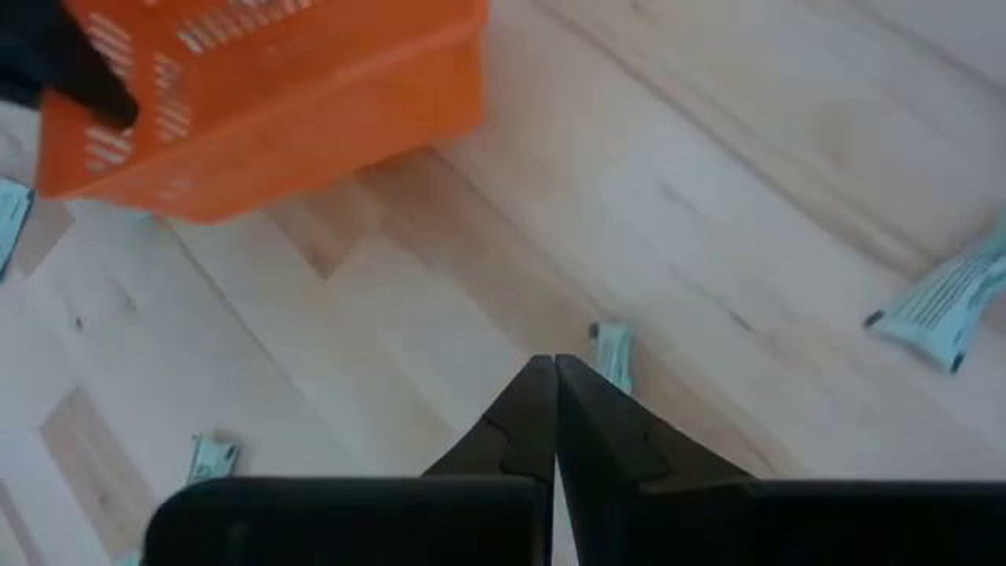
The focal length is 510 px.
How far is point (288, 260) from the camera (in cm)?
24.5
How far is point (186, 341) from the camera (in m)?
0.255
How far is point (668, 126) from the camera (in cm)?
20.4
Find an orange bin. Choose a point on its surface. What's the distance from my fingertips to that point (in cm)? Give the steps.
Where the fingertips would meet: at (554, 375), depth ≈ 10.9 cm
Orange bin: at (288, 109), depth ≈ 15.2 cm
Ahead = object depth - fingertip depth = 15.2 - 10.9 = 4.3 cm
Right of the fingertips ≈ -7.5 cm
Down from the fingertips ≈ -7.2 cm
Distance = sqrt(ahead^2 + right^2 + down^2) = sqrt(4.3^2 + (-7.5)^2 + (-7.2)^2) = 11.3 cm
